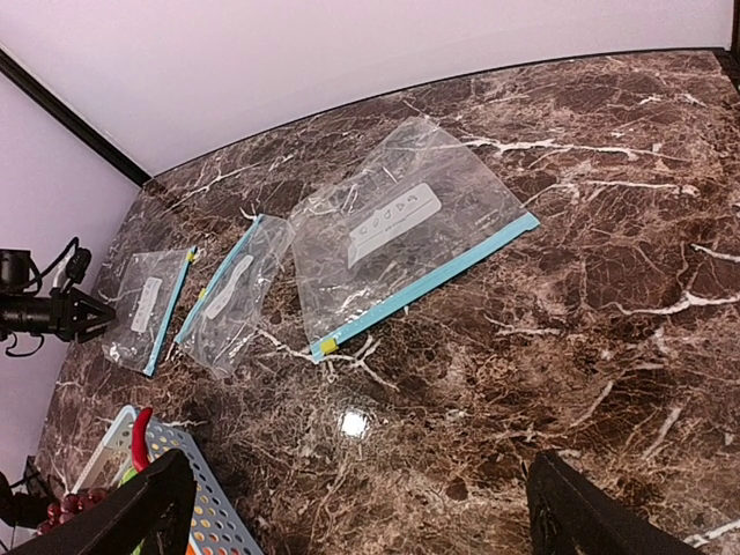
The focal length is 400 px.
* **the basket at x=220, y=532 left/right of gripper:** left
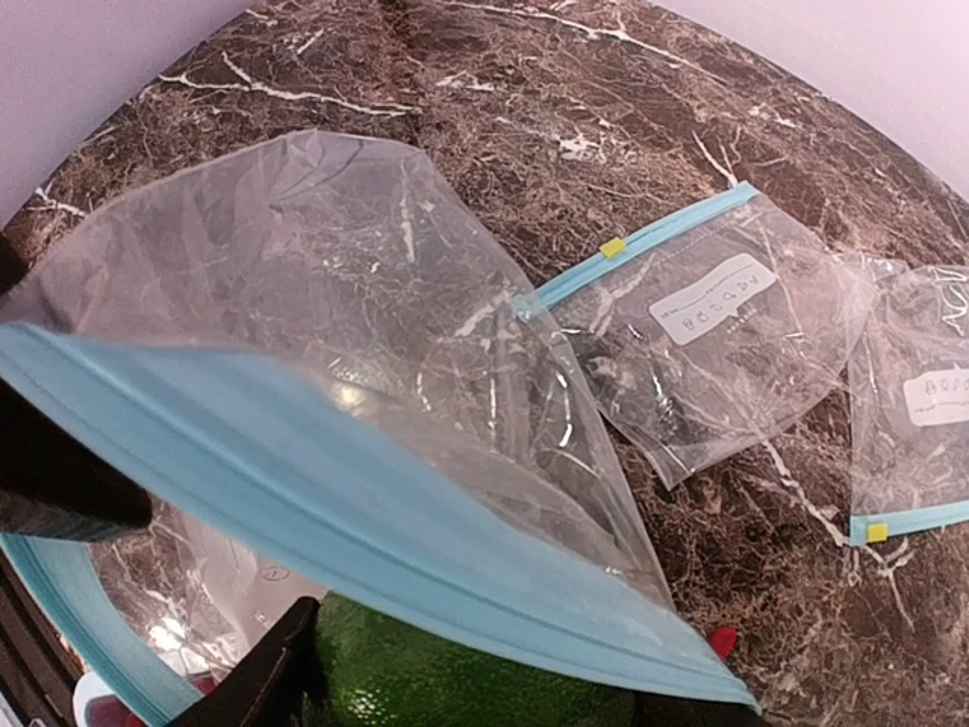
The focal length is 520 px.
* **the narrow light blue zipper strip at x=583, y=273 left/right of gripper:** right
